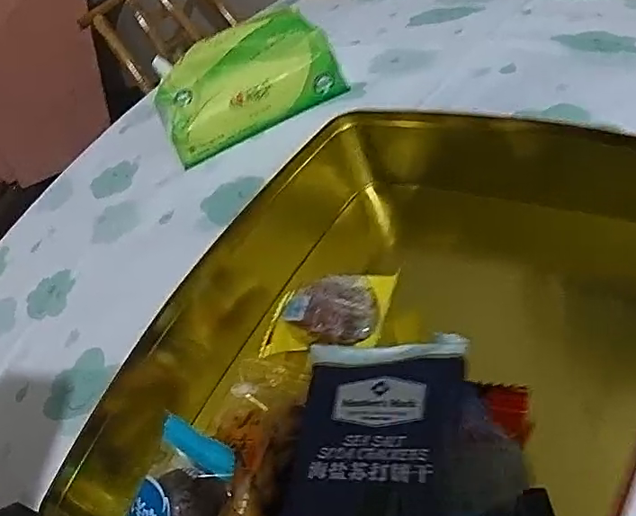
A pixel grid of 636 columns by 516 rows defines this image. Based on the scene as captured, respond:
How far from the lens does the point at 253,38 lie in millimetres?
381

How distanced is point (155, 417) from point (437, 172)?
17.0 centimetres

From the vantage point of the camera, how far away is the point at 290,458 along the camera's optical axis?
18.2 cm

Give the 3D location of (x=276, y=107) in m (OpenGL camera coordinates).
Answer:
(-0.033, 0.109, -0.391)

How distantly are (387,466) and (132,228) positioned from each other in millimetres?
291

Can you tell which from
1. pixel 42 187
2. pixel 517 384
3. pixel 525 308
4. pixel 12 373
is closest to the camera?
pixel 517 384

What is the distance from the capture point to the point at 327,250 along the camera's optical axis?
0.273 metres

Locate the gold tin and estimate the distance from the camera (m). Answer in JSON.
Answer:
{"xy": [517, 125], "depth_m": 0.218}

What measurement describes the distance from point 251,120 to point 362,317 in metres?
0.229

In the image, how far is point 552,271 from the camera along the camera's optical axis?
21.4 centimetres

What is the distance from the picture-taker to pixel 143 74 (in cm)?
151.2

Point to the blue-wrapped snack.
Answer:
(486, 481)

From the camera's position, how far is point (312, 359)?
0.196m

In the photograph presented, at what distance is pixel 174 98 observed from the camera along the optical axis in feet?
1.295

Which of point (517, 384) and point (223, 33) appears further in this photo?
point (223, 33)

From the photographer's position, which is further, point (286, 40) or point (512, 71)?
point (286, 40)

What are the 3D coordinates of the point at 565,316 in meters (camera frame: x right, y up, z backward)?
(0.095, -0.021, -0.197)

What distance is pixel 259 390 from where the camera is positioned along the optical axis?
8.22 inches

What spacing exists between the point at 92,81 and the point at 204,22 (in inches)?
22.00

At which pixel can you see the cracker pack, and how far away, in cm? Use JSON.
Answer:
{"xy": [373, 437], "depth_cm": 15.9}
